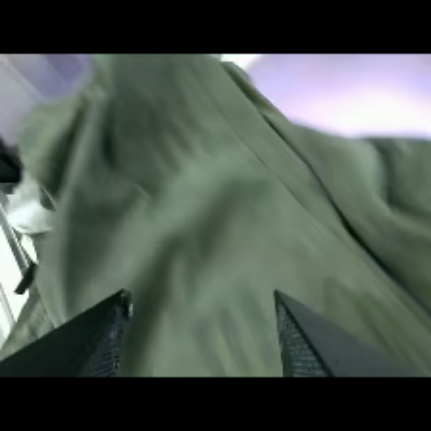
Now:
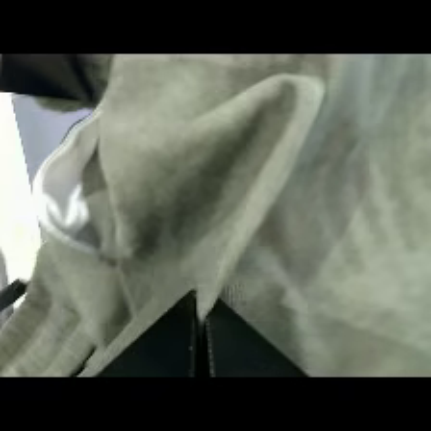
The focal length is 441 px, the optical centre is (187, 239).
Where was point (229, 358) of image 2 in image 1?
on the gripper
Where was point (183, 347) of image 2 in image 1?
on the gripper
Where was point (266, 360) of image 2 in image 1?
on the gripper
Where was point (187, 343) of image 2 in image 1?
on the gripper
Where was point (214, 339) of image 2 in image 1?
on the gripper
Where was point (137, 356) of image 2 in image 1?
on the gripper
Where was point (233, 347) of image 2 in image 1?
on the gripper
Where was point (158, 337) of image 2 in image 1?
on the gripper
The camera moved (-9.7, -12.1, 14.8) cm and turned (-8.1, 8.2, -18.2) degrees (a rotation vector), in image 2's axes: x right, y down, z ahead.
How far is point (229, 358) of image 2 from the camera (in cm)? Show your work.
Match in image 1: it moves with the camera, so can't triangulate
Depth by eye ≈ 11.2 cm
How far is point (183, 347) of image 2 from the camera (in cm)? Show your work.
Match in image 1: it moves with the camera, so can't triangulate
Depth by eye ≈ 11.8 cm
